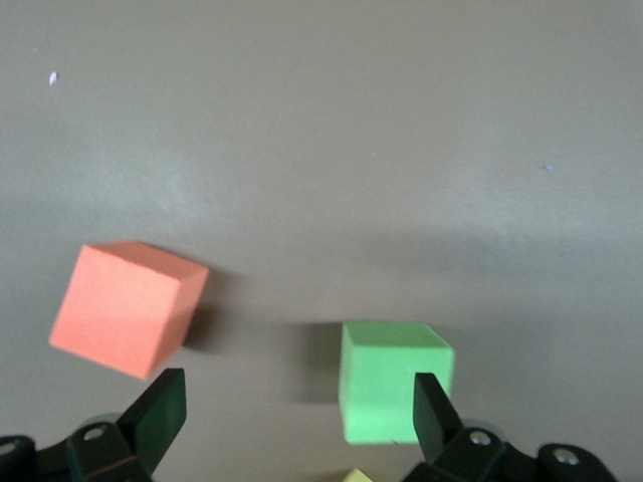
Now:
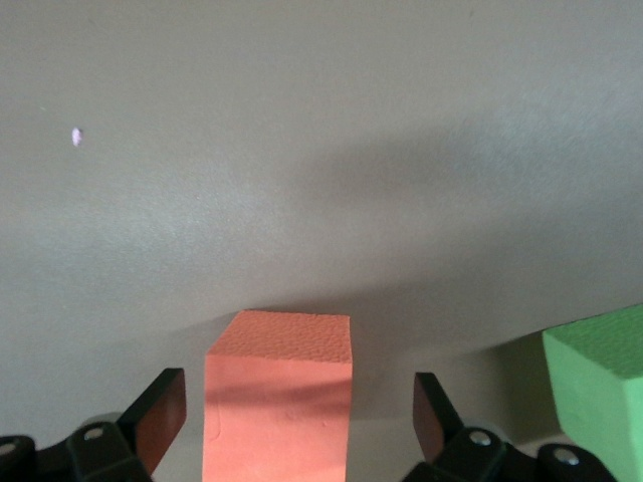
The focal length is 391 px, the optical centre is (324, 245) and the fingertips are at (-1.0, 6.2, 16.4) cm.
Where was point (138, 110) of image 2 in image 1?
[104, 75]
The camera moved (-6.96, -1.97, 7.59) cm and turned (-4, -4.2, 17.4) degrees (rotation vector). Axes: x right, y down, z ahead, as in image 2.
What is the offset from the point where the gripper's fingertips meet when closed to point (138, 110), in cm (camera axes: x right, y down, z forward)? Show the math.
In image 1: (104, 75)
Lens distortion: small
With the camera's turn undone = (104, 75) rotated by (4, 4.2, -17.4) degrees = (91, 119)
Disparity in x = 91 - 138 = -47 px
Pixels from centre = 91 - 324 = -233 px
Depth = (focal length * move right - pixels from centre * move ahead) / disparity = (391 * (-6.96) - (-233) * 7.59) / (-47) = (-2721.36 - (-1768.47)) / (-47) = -952.89 / (-47) = 20.3 cm
Right of the camera = (x - centre x) * depth / focal length = (138 - 324) * 20.3 / 391 = -9.7 cm
Down from the camera = (y - centre y) * depth / focal length = (110 - 245) * 20.3 / 391 = -7.0 cm
From the fingertips = (right, down, depth) - fingertips = (-9.7, -7.0, 20.3) - (-1.0, 6.2, 16.4) = (-8.7, -13.2, 3.9) cm
Between the fingers? no
